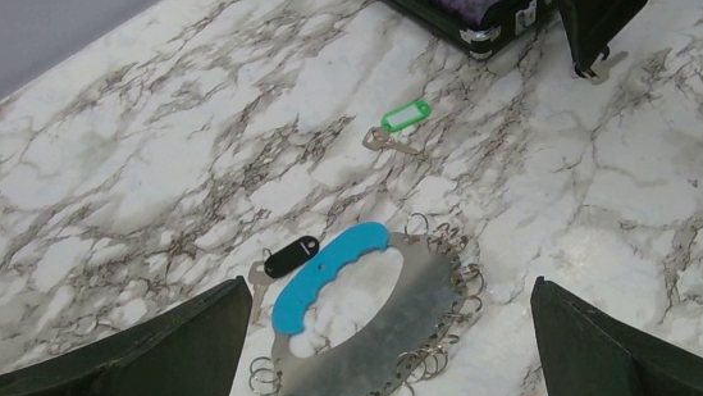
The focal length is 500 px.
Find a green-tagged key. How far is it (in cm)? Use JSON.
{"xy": [411, 114], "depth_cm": 47.0}
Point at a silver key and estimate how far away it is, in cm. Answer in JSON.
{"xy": [377, 140], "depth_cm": 46.2}
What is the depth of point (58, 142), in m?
0.514
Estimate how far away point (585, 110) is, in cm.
45.0
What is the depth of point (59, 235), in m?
0.455
